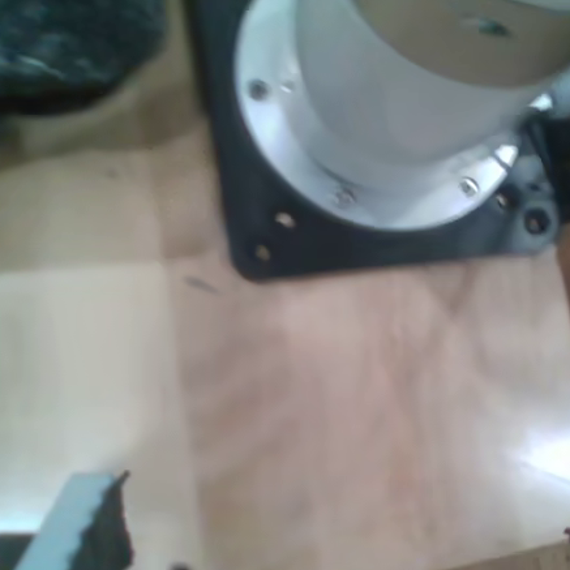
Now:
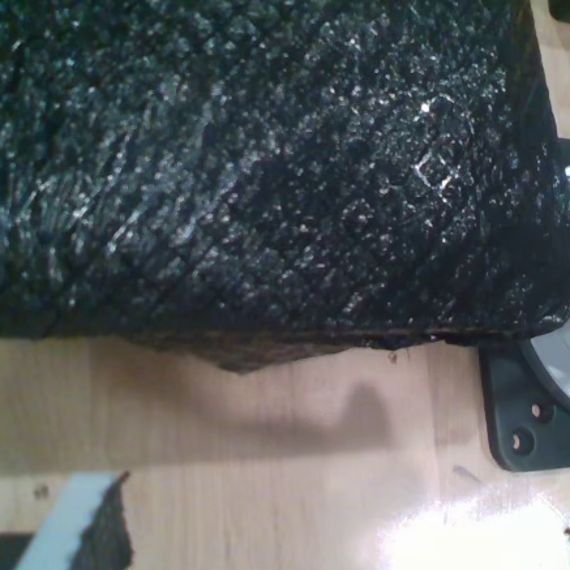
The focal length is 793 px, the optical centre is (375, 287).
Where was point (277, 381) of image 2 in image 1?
out of view
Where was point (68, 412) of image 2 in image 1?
out of view
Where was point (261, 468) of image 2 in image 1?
out of view
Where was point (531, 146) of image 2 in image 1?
out of view
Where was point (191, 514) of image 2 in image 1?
out of view
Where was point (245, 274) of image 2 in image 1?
out of view
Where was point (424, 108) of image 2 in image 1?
out of view
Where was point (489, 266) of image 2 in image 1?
[15, 20]
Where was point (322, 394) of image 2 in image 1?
[29, 213]
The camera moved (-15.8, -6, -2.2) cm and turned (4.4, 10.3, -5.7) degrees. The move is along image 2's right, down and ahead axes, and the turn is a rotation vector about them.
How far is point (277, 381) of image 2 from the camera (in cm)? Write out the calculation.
Match in image 1: out of view, so can't triangulate
Depth by eye: about 28.8 cm
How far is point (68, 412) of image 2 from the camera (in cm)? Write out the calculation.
Match in image 1: out of view, so can't triangulate
Depth by eye: about 25.6 cm
